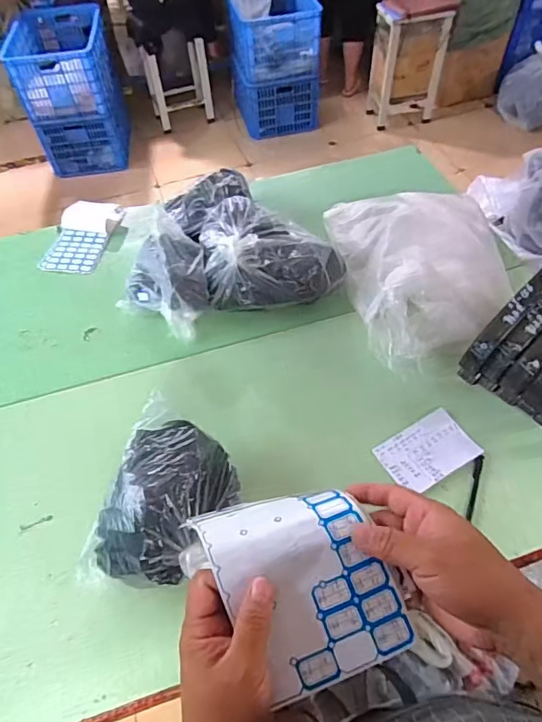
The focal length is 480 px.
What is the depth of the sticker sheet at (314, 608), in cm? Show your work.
Edge pixels: (240, 504), (326, 688)
True size ≈ 15.3 cm
Size in the image = √((326 − 240)² + (688 − 504)²) = 203 px
Distance = focal length × true size / size in the image = 480 × 15.3 / 203 = 36.2 cm
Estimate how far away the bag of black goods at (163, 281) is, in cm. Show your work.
Edge pixels: (134, 210), (191, 340)
True size ≈ 29.7 cm
Size in the image = √((191 − 134)² + (340 − 210)²) = 142 px
Distance = focal length × true size / size in the image = 480 × 29.7 / 142 = 100.4 cm
